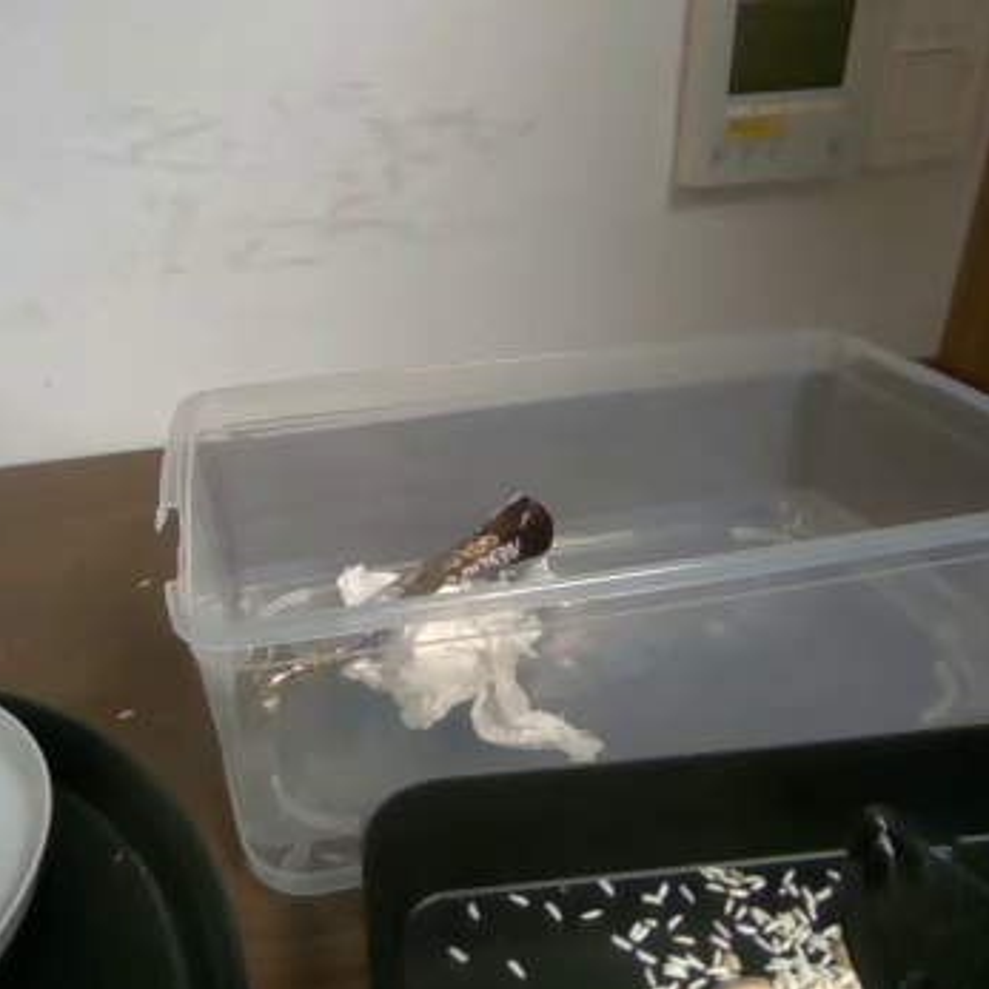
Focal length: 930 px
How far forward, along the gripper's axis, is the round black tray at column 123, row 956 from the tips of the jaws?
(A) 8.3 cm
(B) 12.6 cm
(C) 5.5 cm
(B) 12.6 cm

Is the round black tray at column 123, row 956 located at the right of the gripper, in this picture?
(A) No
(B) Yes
(A) No

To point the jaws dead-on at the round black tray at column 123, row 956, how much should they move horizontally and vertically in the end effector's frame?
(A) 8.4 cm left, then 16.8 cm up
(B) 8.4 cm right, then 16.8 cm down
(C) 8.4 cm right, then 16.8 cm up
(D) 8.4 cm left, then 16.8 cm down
(D) 8.4 cm left, then 16.8 cm down

